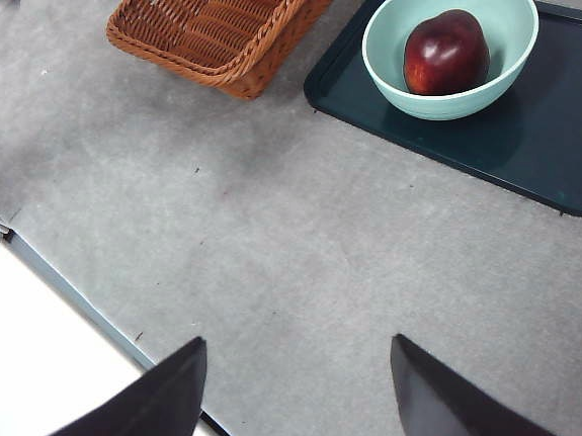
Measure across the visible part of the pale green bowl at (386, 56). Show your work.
Physical size ≈ 10.8 cm
Opposite edges: (363, 60), (525, 60)
Size in pixels = 525 - 363 = 162 px
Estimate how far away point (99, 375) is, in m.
0.37
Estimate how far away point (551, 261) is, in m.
0.30
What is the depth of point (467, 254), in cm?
31.9
